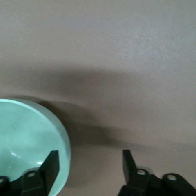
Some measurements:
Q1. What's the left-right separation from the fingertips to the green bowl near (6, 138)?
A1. 124 millimetres left

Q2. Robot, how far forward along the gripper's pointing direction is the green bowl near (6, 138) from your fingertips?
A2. 62 millimetres

